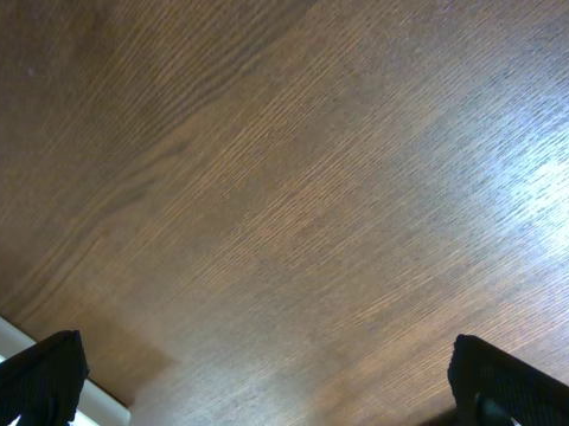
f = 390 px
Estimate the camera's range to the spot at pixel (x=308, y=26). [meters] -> It's about 0.226 m away.
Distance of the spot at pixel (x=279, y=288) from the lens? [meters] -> I'd say 0.300 m.
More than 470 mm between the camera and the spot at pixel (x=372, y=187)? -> no
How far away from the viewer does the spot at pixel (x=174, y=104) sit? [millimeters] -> Maybe 249 mm.
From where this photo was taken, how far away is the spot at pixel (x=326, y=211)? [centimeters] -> 27.2 cm.
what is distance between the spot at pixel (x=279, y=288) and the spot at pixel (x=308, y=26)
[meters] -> approx 0.185 m
